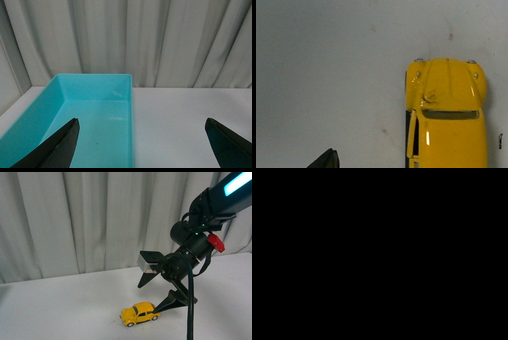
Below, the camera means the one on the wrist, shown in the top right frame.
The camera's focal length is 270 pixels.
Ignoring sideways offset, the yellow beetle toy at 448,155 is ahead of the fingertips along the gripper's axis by 0.9 inches.
